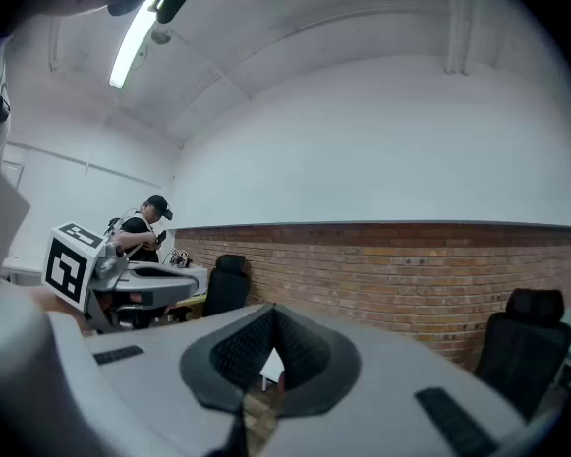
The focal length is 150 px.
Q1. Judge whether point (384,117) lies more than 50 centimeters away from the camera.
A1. yes

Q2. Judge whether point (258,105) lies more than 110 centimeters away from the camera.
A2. yes

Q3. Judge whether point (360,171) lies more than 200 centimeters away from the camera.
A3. no

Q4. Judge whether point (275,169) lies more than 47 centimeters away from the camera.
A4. yes

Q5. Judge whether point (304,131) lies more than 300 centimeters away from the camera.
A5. no

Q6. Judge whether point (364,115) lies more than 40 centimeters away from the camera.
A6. yes

